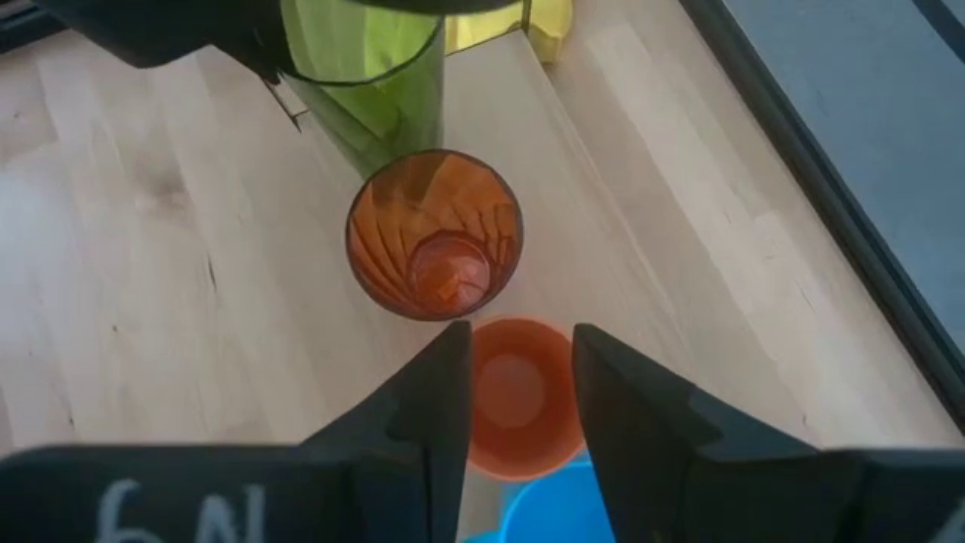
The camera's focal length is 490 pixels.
What forward distance along the tool axis separates the fingertips from the yellow cloth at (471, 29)? -> Approx. 36.0cm
How far left or right of the fingertips is the yellow cloth? -> 1.9cm left
tell me up or down in the wrist image to point at the yellow cloth -> Up
